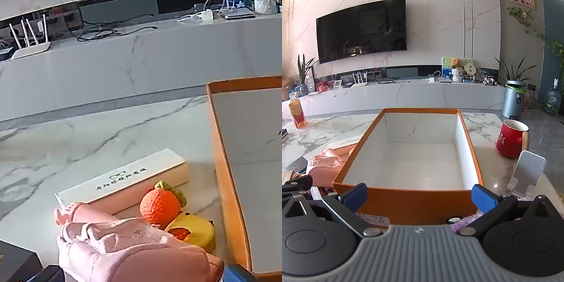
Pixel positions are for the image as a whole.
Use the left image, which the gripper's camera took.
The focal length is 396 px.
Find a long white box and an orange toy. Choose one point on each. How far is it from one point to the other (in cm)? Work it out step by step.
Long white box: pixel (123, 177), depth ≈ 46.8 cm
Orange toy: pixel (159, 206), depth ≈ 40.2 cm
Gap across the image ≈ 4.9 cm
Depth gap = 46.8 - 40.2 = 6.6 cm
Straight-line distance = √(gap across the image² + depth gap²) = √(4.9² + 6.6²) = 8.2 cm
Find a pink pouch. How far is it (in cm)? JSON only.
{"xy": [139, 259], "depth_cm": 24.9}
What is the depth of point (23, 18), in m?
1.90
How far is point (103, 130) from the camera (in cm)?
66.0
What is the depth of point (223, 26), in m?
1.73
